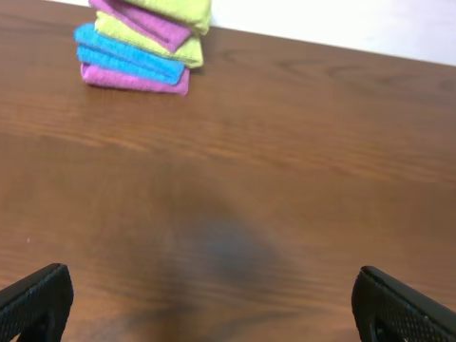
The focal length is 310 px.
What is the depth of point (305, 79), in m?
0.539
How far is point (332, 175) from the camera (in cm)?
41.2
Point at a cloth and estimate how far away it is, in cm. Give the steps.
Pixel: (104, 52)
Endpoints: (75, 38), (177, 81)
Size in pixels = √((177 − 75)² + (81 − 38)²) = 111 px
Actual size ≈ 14.5 cm
Depth = focal length × actual size ÷ size in pixels = 310 × 14.5 ÷ 111 = 40.5 cm
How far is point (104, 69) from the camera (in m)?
0.426
